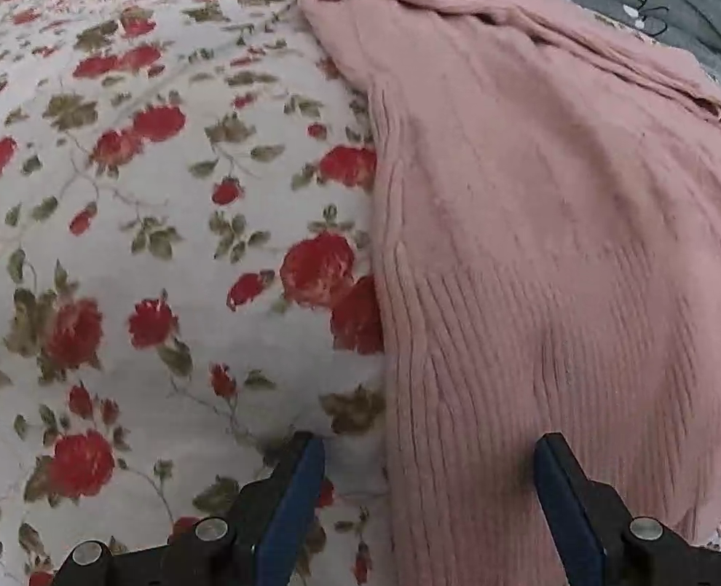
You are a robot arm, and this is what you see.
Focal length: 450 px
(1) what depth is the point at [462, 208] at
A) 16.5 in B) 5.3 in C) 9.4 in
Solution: B
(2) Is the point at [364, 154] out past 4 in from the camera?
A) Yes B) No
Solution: A
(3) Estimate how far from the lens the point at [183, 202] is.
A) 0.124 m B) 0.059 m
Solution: A
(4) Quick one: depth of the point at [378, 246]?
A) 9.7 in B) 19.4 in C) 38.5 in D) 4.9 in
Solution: D
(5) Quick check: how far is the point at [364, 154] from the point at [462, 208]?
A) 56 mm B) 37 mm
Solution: B
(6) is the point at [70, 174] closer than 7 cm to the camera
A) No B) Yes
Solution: A
